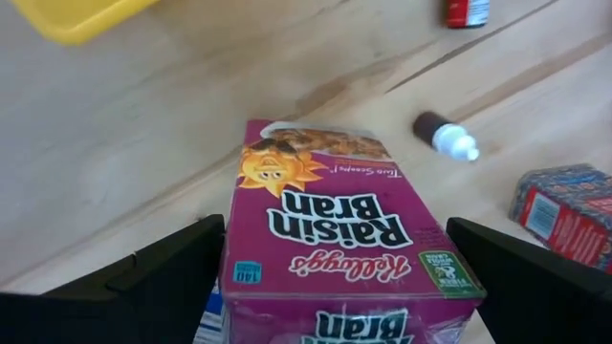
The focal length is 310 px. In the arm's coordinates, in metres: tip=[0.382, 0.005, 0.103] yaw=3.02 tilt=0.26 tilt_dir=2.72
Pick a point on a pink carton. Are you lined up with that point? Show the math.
Pink carton: at (337, 250)
Where the gripper would land: (337, 229)
Gap right in the picture ≈ -0.009 m
Gap up in the picture ≈ 0.010 m (measured parallel to the ground, though from here the point appears below the landing spot)
Picture right, in the arm's axes = (cos(yaw), sin(yaw)) = (cos(3.02), sin(3.02)) = (-0.993, 0.121)
Picture up, in the arm's axes = (-sin(yaw), cos(yaw)) = (-0.121, -0.993)
Move = gap right × picture right + gap up × picture up = -0.009 × (-0.993, 0.121) + 0.010 × (-0.121, -0.993) = (0.008, -0.011) m
New position = tip + move = (0.382, 0.005) + (0.008, -0.011) = (0.390, -0.006) m
Distance to move = √(0.008² + (-0.011)²) = 0.014 m
Lined up (within 0.02 m)? 0.014 < 0.02, so yes
